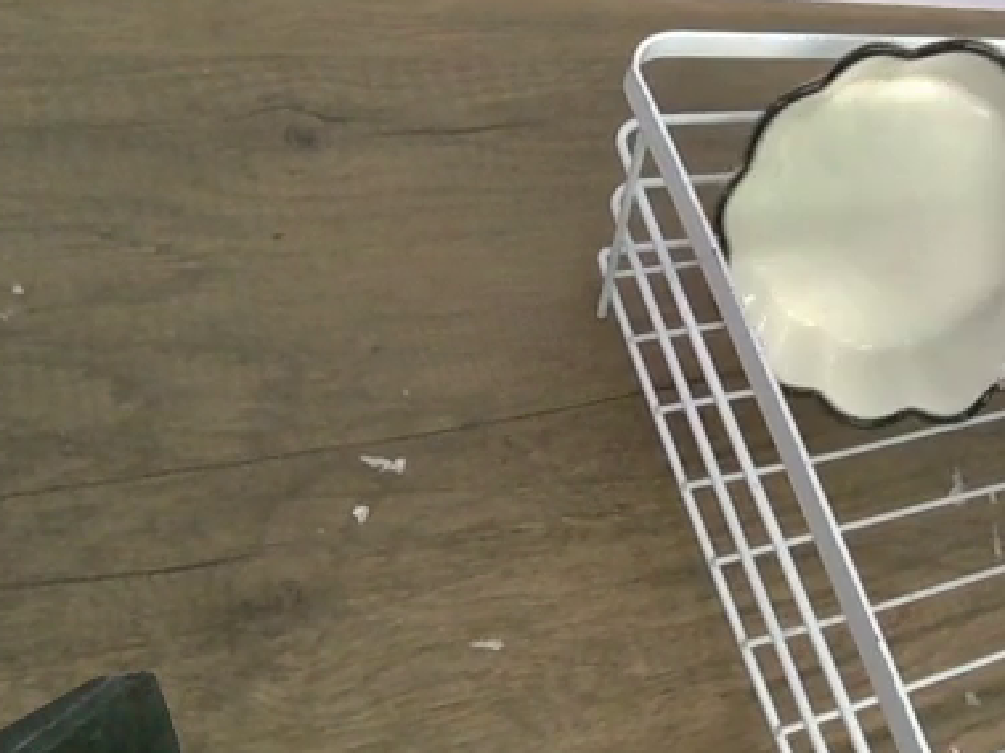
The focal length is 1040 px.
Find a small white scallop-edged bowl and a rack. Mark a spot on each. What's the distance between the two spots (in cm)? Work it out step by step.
Small white scallop-edged bowl: pixel (894, 186), depth ≈ 39.0 cm
Rack: pixel (947, 624), depth ≈ 39.8 cm
Offset in the image plane ≈ 16.8 cm
Depth offset = 39.8 - 39.0 = 0.8 cm
Total distance = √(offset in the image plane² + depth offset²) = √(16.8² + 0.8²) = 16.8 cm
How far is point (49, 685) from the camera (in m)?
0.288
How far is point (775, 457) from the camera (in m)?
0.409
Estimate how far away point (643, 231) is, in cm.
44.5
